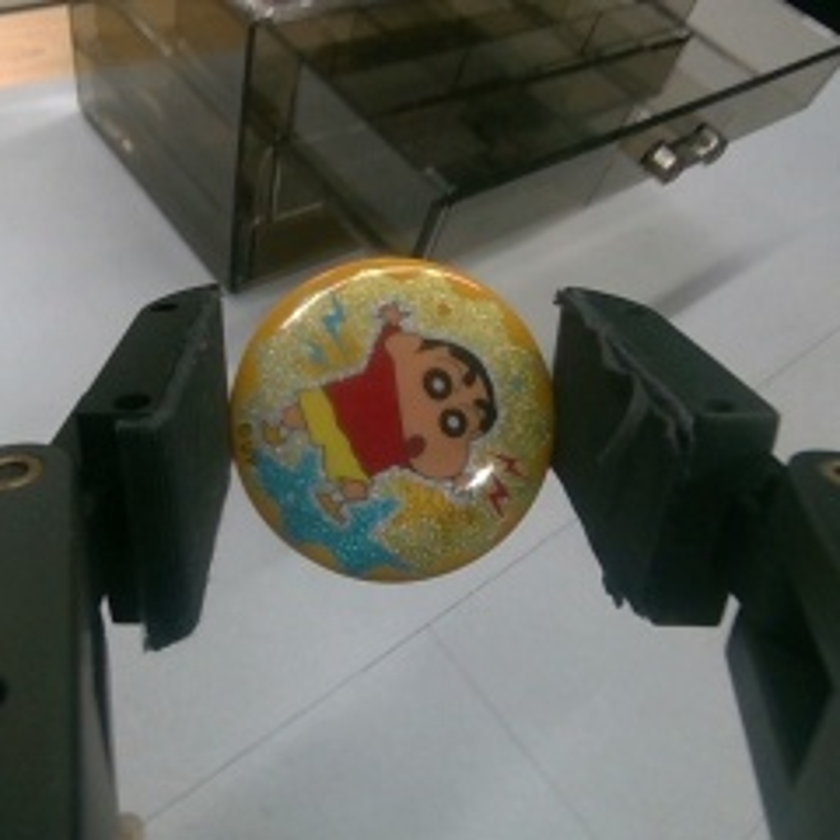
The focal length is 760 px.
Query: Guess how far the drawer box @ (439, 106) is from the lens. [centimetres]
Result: About 26.0 cm.
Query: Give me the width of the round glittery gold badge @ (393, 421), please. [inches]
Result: About 1.6 in.
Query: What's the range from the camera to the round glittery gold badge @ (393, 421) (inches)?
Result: About 3.7 in.
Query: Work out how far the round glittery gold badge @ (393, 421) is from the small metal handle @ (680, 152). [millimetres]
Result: About 200 mm.
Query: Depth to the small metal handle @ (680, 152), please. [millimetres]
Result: About 242 mm.
